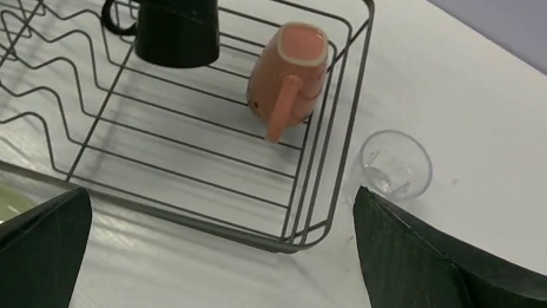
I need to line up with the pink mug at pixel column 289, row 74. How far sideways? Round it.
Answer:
Just about 5 centimeters right.
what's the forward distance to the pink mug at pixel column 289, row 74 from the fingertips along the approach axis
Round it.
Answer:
Still 20 centimeters.
